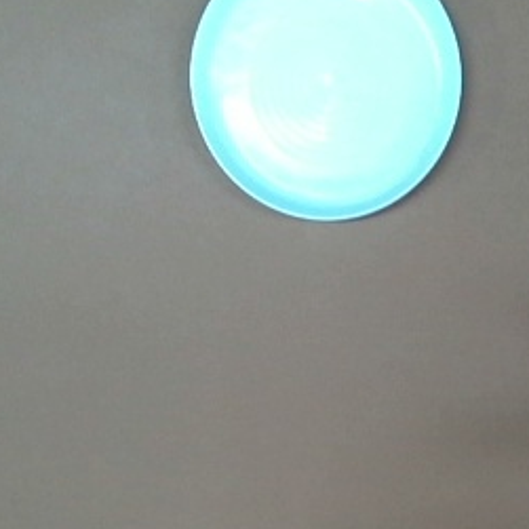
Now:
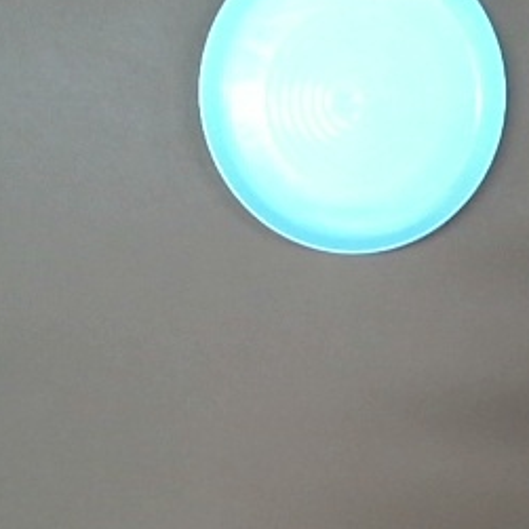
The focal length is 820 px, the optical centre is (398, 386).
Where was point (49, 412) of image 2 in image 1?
[66, 378]
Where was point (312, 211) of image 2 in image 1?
[296, 185]
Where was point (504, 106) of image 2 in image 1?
[461, 84]
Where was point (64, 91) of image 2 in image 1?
[72, 88]
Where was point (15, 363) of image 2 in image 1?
[35, 334]
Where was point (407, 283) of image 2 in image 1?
[384, 247]
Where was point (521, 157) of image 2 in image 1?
[480, 129]
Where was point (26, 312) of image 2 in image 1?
[43, 288]
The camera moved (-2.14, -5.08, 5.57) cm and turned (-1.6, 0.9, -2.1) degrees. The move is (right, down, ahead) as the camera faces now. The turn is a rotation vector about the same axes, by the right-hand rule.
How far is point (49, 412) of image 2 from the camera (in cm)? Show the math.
Same point in image 1: (66, 378)
Lens distortion: small
Without the rotation = (66, 378) rotated by (1.6, -0.9, 2.1) degrees = (52, 342)
Disparity in y = 342 − 412 = -70 px
Pixels from centre = 342 − 386 = -44 px
Depth = (focal length × move down − pixels from centre × move ahead) / disparity = (820 × (-5.08) − (-44) × 5.57) / (-70) = (-4165.6 − (-245.08)) / (-70) = -3920.52 / (-70) = 56.0 cm
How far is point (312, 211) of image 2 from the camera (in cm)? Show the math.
Same point in image 1: (296, 185)
Lens distortion: small
Without the rotation = (296, 185) rotated by (1.6, -0.9, 2.1) degrees = (290, 156)
Disparity in y = 156 − 211 = -55 px
Pixels from centre = 156 − 386 = -230 px
Depth = (focal length × move down − pixels from centre × move ahead) / disparity = (820 × (-5.08) − (-230) × 5.57) / (-55) = (-4165.6 − (-1281.1)) / (-55) = -2884.5 / (-55) = 52.4 cm
